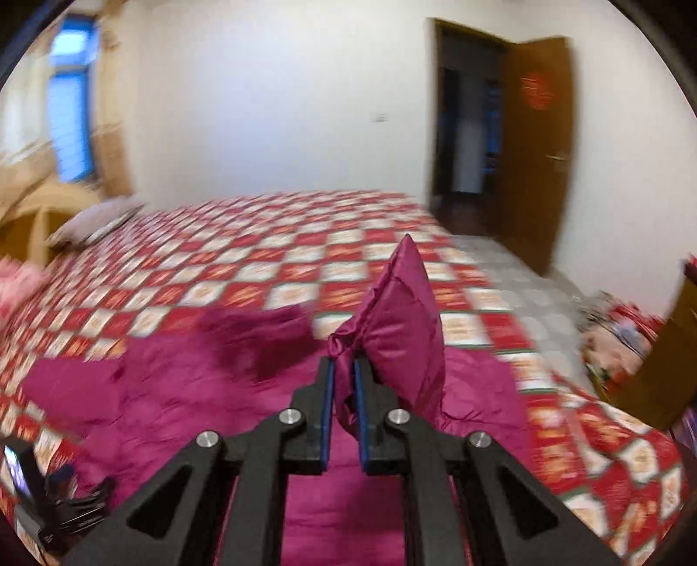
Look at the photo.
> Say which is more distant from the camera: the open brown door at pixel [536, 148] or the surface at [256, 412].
open brown door at pixel [536, 148]
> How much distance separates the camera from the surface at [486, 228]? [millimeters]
2369
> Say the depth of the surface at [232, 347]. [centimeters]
30.4
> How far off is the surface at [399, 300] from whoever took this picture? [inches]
4.3
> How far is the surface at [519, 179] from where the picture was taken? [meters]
1.756
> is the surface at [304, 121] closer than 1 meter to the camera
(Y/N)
N
